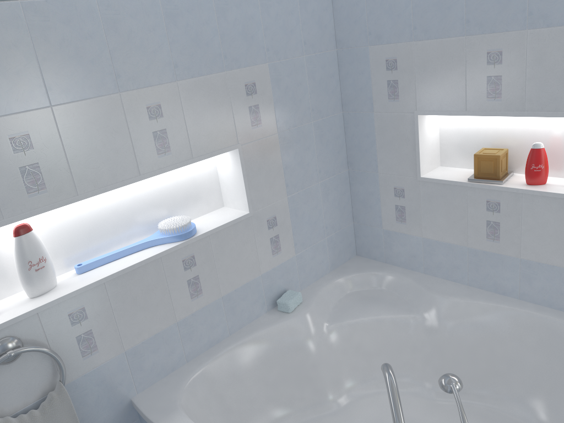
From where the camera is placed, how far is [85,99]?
173 centimetres

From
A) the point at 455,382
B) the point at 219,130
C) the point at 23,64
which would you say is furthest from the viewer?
the point at 219,130

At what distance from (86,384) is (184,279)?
0.56 meters

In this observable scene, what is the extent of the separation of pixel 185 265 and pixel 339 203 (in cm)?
105

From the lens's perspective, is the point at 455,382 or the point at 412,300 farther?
the point at 412,300

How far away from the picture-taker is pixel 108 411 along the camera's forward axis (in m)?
1.99

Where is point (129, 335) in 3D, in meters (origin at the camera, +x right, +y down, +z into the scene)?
(-0.63, 0.51, 2.00)

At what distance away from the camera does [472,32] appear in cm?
207

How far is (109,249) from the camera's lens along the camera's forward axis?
2.09 m

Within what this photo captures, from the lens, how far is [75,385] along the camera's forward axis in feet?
6.14

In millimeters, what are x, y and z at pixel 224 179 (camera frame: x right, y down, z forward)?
(-283, -156, 2400)

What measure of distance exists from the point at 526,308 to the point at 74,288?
1962 mm

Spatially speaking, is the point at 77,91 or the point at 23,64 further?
the point at 77,91

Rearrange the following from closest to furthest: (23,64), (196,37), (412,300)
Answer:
(23,64) → (196,37) → (412,300)

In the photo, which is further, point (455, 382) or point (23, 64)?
point (455, 382)

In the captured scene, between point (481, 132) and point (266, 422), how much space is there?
5.70 ft

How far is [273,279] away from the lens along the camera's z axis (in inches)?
99.8

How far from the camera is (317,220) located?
271 cm

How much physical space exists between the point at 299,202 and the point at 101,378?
126cm

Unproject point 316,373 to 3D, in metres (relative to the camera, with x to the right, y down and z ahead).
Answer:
(0.17, 0.81, 2.43)

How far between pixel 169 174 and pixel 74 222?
468mm

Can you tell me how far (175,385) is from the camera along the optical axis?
209 cm

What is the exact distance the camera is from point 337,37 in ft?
8.43
